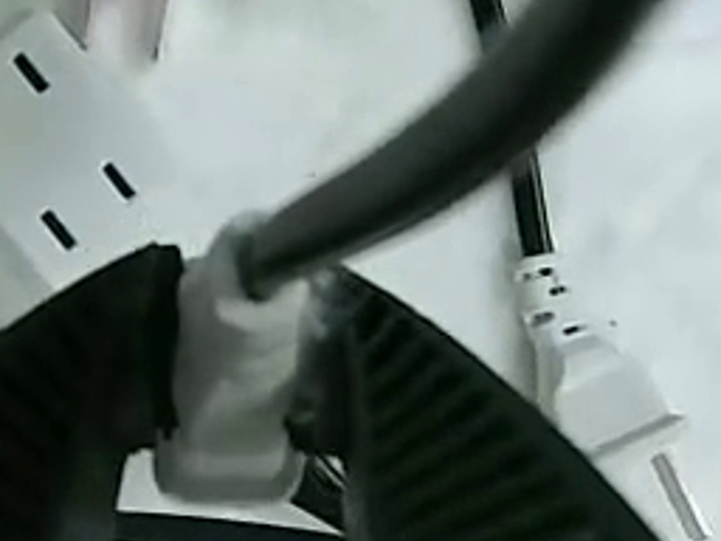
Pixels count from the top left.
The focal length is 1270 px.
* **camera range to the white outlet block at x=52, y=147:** 19 centimeters
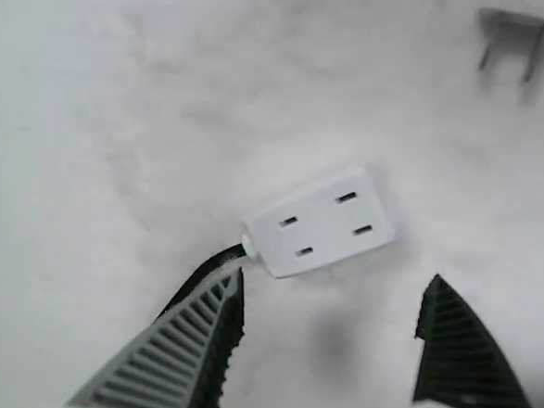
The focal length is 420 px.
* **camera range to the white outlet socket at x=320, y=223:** 14 centimeters
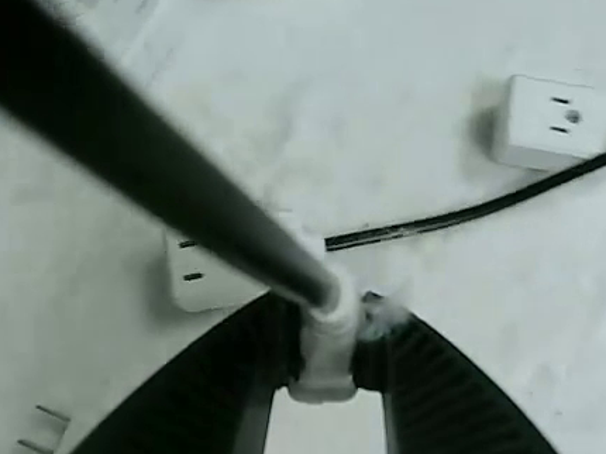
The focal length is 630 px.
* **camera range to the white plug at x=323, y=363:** 12 centimeters
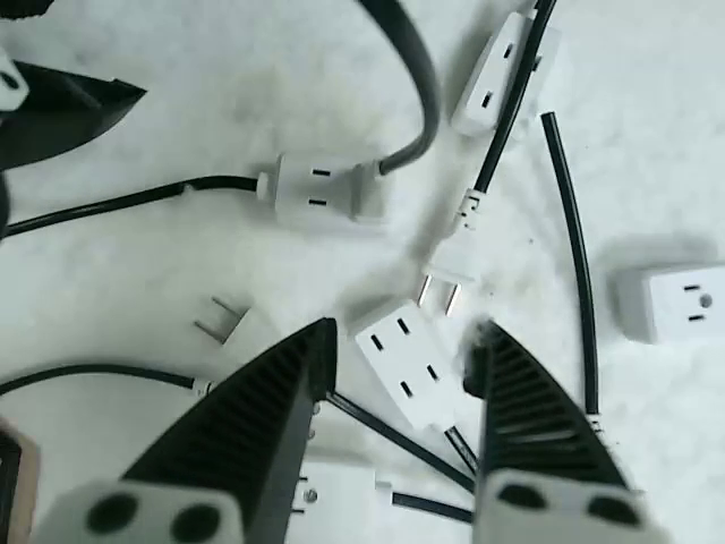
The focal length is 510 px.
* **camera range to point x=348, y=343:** 21 centimeters
